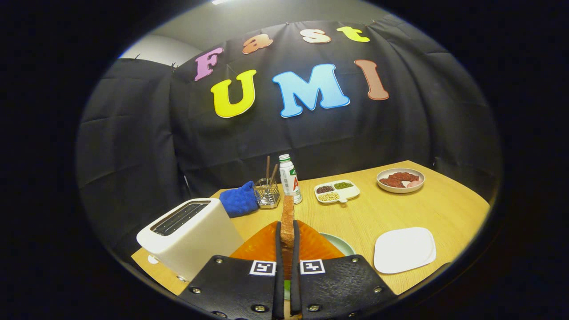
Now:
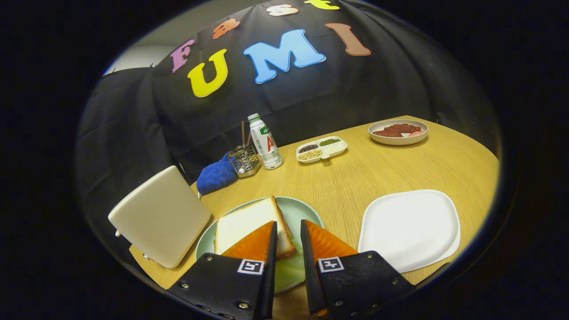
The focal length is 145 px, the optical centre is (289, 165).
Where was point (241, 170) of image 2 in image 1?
[263, 202]
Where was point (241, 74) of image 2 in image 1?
[267, 103]
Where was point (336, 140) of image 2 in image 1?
[349, 184]
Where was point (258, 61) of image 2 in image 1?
[286, 92]
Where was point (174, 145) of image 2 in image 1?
[184, 158]
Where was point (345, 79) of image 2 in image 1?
[362, 125]
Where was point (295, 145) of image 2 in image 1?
[311, 183]
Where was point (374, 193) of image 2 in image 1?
[381, 232]
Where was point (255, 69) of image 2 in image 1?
[283, 101]
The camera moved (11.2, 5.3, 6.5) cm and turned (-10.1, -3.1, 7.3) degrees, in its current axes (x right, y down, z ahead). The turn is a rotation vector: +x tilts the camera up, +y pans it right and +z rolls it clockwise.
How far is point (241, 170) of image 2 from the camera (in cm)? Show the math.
In image 1: (263, 202)
Lens distortion: too large to triangulate
Depth ≈ 48.3 cm
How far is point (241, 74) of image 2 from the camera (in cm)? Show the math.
In image 1: (267, 103)
Lens distortion: too large to triangulate
Depth ≈ 55.5 cm
